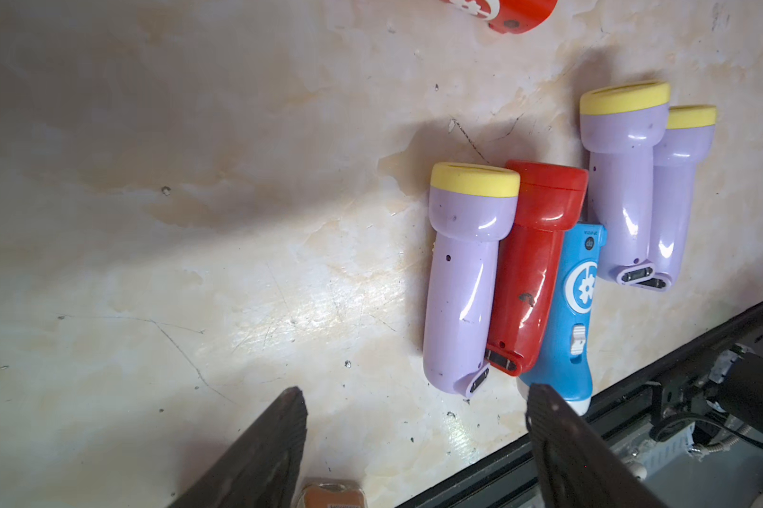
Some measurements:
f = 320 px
From the lens, the red flashlight at pixel column 553, row 186 is about 0.166 m away.
Relative to where the jaws point in the wrist view, the red flashlight at pixel column 553, row 186 is 0.032 m up.
The left-right offset of the red flashlight at pixel column 553, row 186 with respect to the end effector is 0.073 m right.
